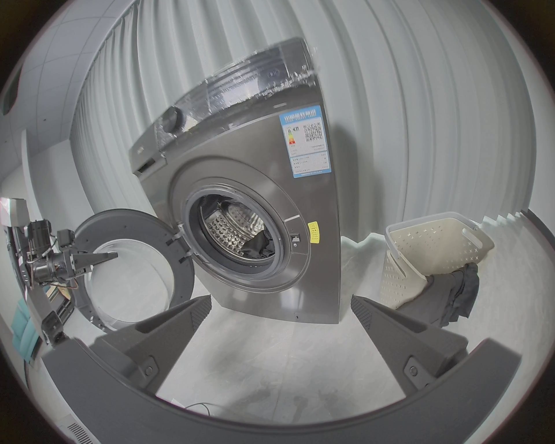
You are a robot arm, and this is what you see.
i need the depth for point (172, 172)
Approx. 0.334 m
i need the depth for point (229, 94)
Approx. 0.203 m
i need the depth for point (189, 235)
Approx. 0.462 m
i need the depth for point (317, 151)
Approx. 0.230 m
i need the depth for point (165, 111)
Approx. 0.241 m
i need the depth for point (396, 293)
Approx. 0.379 m
